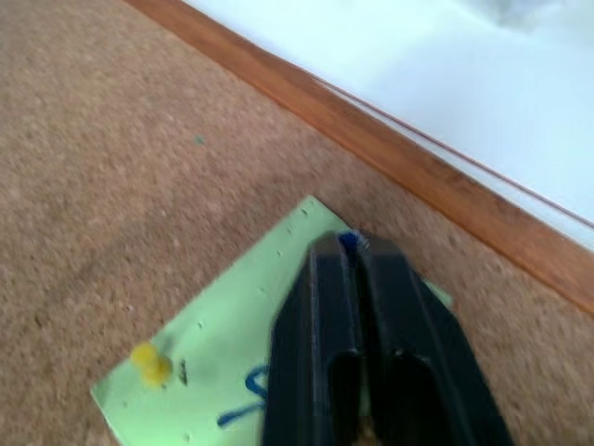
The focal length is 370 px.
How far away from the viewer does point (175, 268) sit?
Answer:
10.7 centimetres
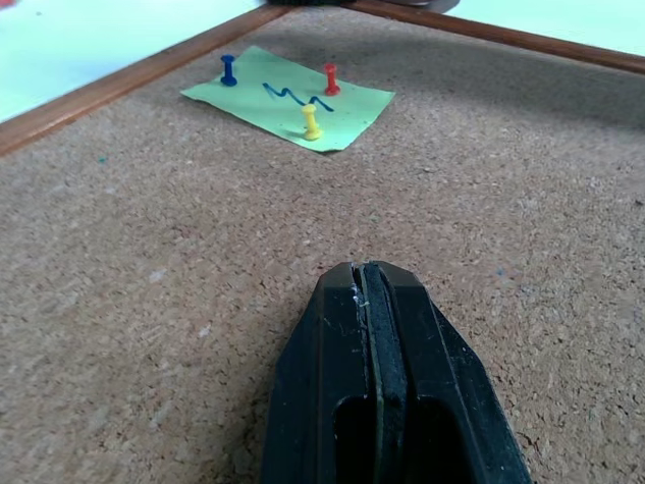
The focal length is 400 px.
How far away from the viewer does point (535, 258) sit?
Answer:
11.9 centimetres
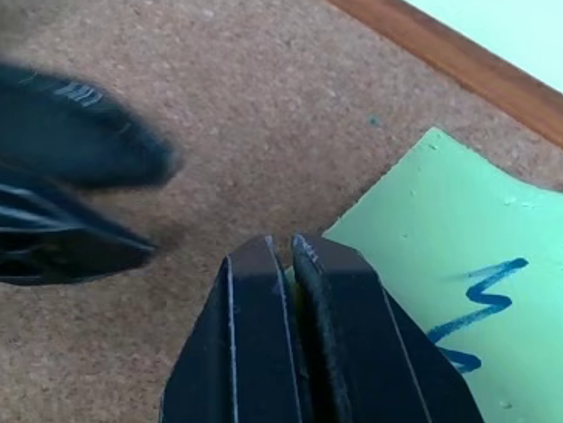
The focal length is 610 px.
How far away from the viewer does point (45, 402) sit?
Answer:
13.5 centimetres
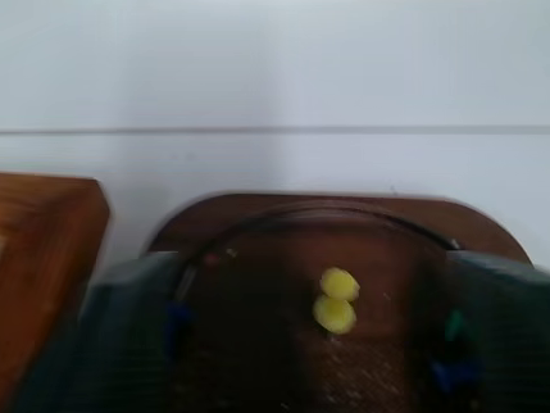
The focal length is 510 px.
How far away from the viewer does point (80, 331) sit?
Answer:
6.3 centimetres
